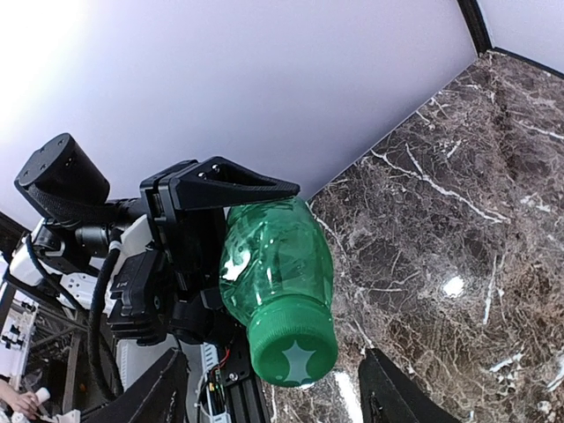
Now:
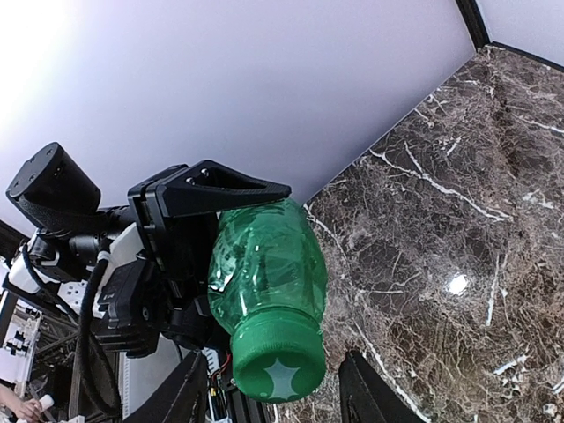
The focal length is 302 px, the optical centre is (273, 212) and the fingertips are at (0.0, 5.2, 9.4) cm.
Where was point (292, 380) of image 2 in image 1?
[307, 363]
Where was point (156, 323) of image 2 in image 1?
[165, 313]
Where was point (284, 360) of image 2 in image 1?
[301, 343]
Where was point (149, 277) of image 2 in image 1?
[161, 267]
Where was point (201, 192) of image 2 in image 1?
[213, 187]
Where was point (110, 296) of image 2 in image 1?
[123, 284]
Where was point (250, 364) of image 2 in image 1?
[269, 347]
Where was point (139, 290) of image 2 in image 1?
[152, 279]
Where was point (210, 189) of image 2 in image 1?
[222, 184]
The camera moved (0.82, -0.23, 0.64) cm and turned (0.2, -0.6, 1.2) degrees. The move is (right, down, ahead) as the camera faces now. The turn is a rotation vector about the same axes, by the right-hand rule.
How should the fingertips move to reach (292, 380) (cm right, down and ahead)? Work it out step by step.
In image 1: (307, 363)
Lens distortion: too large to triangulate
Estimated depth ~ 8.2 cm
Right of the camera ~ 0.6 cm
Down from the camera ~ 5.1 cm
From the fingertips = (right, down, depth) - fingertips = (0.6, 5.1, 8.2) - (0.0, 5.2, 9.4) = (0.6, -0.1, -1.2) cm
Would closing now pinch that exact spot? yes
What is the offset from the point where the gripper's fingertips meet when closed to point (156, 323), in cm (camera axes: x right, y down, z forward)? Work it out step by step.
In image 1: (165, 313)
Lens distortion: too large to triangulate
Estimated depth ~ 14.8 cm
Right of the camera ~ -6.4 cm
Down from the camera ~ 6.0 cm
From the fingertips = (right, down, depth) - fingertips = (-6.4, 6.0, 14.8) - (0.0, 5.2, 9.4) = (-6.4, 0.8, 5.4) cm
Would closing now pinch that exact spot? no
